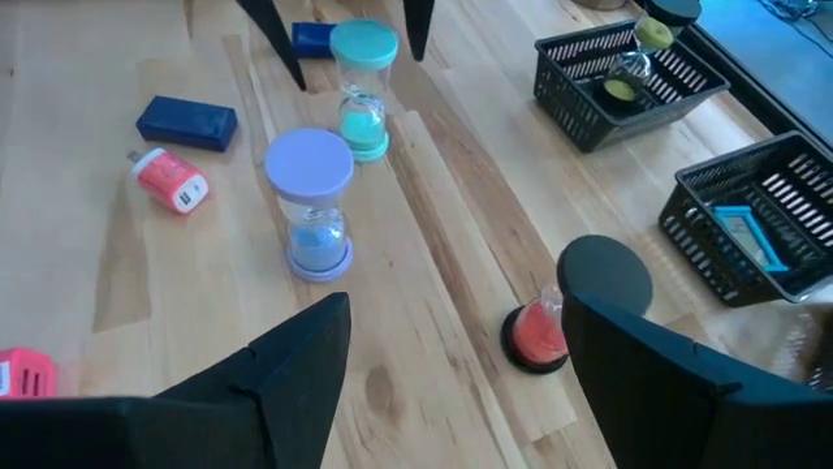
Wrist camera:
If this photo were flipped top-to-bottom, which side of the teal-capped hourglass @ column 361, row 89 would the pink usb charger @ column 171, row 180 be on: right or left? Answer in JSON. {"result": "left"}
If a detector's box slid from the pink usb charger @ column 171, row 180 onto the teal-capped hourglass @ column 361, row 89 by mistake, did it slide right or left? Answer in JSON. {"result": "right"}
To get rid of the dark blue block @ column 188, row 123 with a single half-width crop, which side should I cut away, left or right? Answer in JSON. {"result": "left"}
